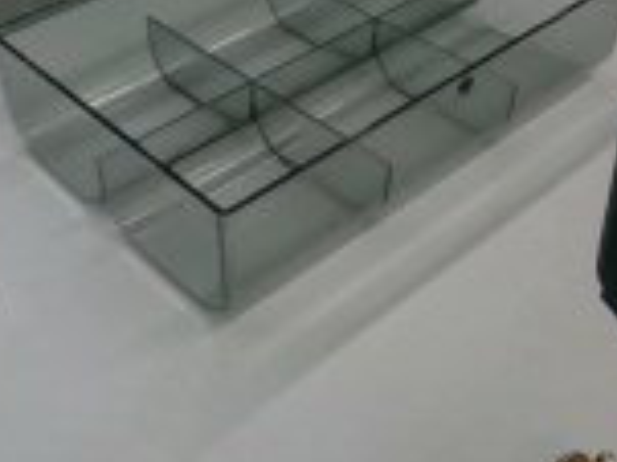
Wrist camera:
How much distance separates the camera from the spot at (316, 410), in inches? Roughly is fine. 9
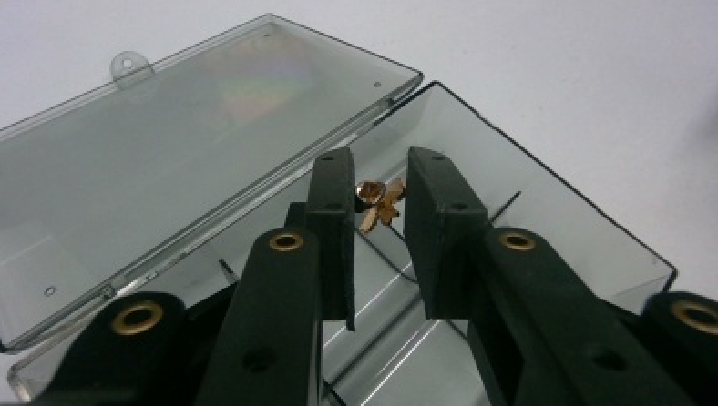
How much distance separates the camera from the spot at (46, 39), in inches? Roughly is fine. 9
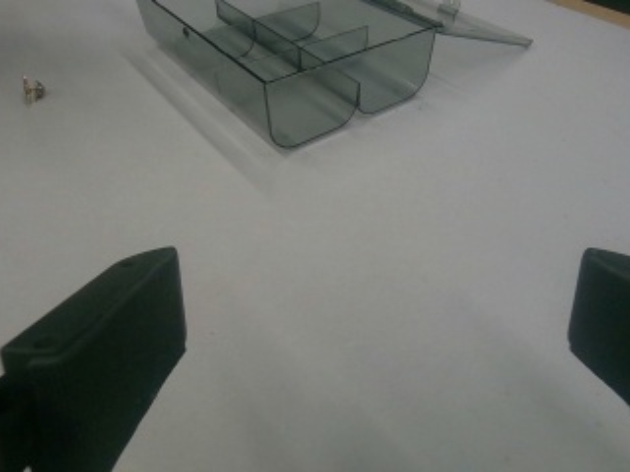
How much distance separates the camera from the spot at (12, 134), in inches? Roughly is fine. 10
